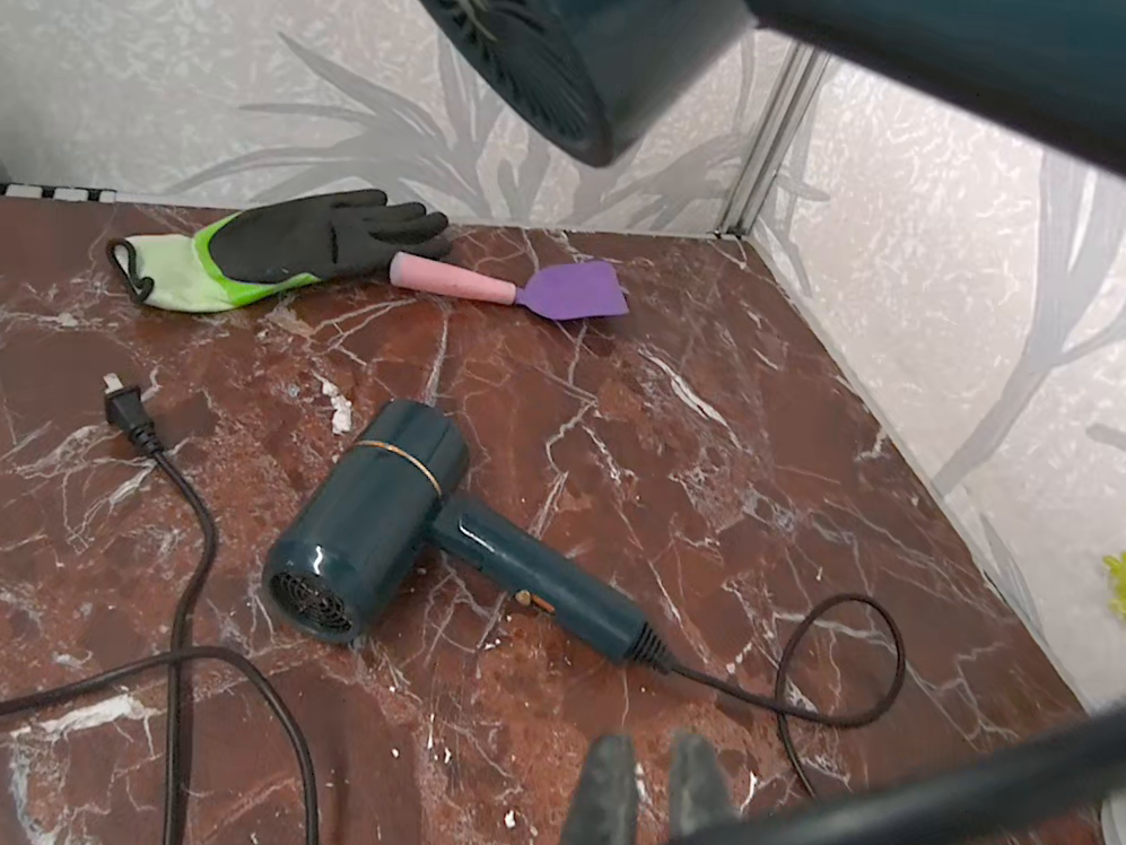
Prompt: Would you say the glove or the plug at [122, 395] is farther from the camera? Reply in plain English.
Response: Between the plug at [122, 395] and the glove, the one that lies farther from the camera is the glove.

Prompt: Any idea how far the glove at [265, 250] is from the plug at [122, 395]? Reply in plain English.
Response: The distance from the glove at [265, 250] to the plug at [122, 395] is 0.165 m.

Prompt: How much distance separates the camera from the purple-bladed spatula? Reply in plain English.
Response: In this image, the depth of the purple-bladed spatula is roughly 0.670 m.

Prompt: Could you tell me how long the glove is in the real world? Reply in plain English.
Response: The physical length of the glove comes to roughly 0.238 m.

